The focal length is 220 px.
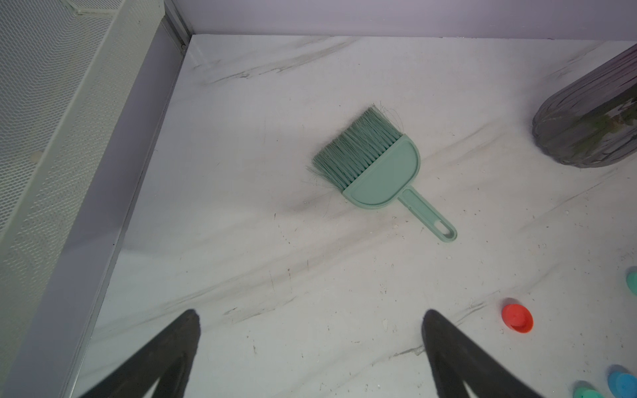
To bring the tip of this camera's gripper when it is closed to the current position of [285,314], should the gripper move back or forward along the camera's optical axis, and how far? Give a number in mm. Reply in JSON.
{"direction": "forward", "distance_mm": 166}

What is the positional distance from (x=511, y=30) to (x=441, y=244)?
37.8 cm

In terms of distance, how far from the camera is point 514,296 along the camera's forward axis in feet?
0.827

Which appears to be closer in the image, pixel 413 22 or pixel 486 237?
pixel 486 237

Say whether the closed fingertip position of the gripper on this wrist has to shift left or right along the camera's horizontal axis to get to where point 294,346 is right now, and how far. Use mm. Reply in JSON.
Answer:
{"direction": "left", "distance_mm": 21}

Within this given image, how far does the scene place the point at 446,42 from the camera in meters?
0.371

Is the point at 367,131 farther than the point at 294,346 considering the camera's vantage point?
Yes

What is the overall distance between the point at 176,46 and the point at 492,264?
599 mm

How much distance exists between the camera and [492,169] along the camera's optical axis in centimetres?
29.9

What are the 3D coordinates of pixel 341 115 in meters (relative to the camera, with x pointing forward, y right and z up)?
(0.340, 0.043, 0.115)

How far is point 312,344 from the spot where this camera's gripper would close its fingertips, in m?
0.187

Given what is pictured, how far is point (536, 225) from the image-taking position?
0.274m

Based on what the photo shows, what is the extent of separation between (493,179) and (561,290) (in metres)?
0.135

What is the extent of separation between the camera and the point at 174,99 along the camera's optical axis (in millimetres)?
371

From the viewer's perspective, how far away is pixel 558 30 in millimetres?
369

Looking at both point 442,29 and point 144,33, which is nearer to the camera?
point 144,33

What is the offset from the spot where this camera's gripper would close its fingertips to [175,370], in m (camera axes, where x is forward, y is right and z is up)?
(-0.014, -0.051, -0.009)

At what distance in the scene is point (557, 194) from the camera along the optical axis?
0.932 ft

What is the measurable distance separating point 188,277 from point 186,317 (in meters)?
0.227

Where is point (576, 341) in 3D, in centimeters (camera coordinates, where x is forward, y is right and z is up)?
(23.6, 27.8, -14.4)

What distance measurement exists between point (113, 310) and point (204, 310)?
0.117 metres

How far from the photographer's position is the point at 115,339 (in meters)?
0.265

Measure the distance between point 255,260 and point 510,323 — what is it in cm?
29.6

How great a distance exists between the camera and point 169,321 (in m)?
0.267

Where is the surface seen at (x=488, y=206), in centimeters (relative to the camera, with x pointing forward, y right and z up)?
(28.5, 22.4, -1.2)

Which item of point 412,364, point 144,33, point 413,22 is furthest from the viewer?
point 413,22

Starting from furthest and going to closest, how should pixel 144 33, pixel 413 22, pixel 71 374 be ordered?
1. pixel 413 22
2. pixel 71 374
3. pixel 144 33
